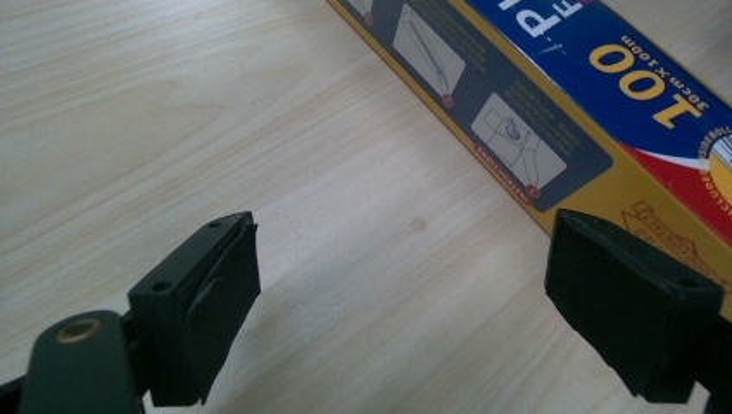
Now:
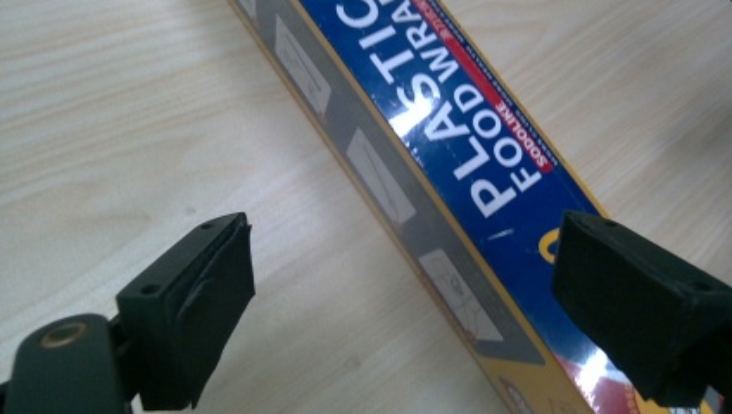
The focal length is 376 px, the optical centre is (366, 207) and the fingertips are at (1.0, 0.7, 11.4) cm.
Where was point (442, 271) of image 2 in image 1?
[497, 123]
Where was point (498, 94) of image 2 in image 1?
out of view
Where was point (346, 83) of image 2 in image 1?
out of view
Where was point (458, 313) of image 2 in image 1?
[516, 168]
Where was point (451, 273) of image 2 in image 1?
[506, 117]
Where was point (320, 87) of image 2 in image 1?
out of view
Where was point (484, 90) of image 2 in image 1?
out of view
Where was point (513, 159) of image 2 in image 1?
out of view
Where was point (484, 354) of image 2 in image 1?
[546, 207]
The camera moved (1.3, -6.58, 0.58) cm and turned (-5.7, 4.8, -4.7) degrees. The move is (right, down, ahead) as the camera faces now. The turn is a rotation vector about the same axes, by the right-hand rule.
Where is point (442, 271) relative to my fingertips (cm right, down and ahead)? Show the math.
In image 1: (497, 123)
Lens distortion: small
With the camera's turn undone = (497, 123) rotated by (5.7, -4.8, 4.7) degrees = (473, 95)
Disparity in y = 95 - 271 = -176 px
Pixels from centre = 95 - 207 = -112 px
Depth = (focal length * move down - pixels from centre * move ahead) / disparity = (376 * (-6.58) - (-112) * 0.58) / (-176) = (-2474.08 - (-64.96)) / (-176) = -2409.12 / (-176) = 13.7 cm
Right of the camera = (x - centre x) * depth / focal length = (442 - 366) * 13.7 / 376 = 2.8 cm
Down from the camera = (y - centre y) * depth / focal length = (271 - 207) * 13.7 / 376 = 2.3 cm
Offset = (right, down, depth) - fingertips = (2.8, 2.3, 13.7) - (1.0, 0.7, 11.4) = (1.8, 1.6, 2.3) cm
Between the fingers? no
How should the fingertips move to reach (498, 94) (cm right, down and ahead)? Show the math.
In image 1: out of view, so can't triangulate
Depth by eye ≈ 12.5 cm
Right of the camera = (x - centre x) * depth / focal length = (498 - 366) * 12.5 / 376 = 4.4 cm
Down from the camera = (y - centre y) * depth / focal length = (94 - 207) * 12.5 / 376 = -3.8 cm
Offset = (right, down, depth) - fingertips = (4.4, -3.8, 12.5) - (1.0, 0.7, 11.4) = (3.4, -4.5, 1.1) cm
Between the fingers? no
